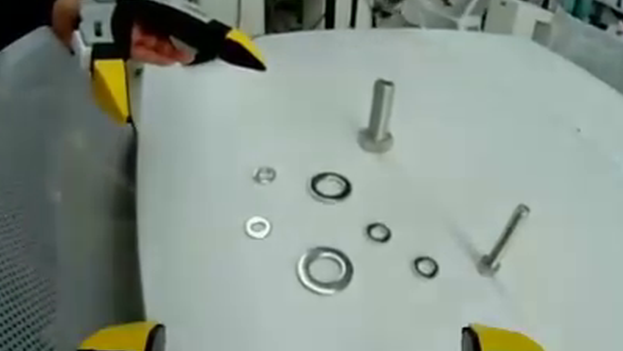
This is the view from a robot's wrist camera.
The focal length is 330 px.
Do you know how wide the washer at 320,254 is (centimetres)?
Probably around 3.5 centimetres.
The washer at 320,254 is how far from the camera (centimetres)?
Roughly 21.9 centimetres.
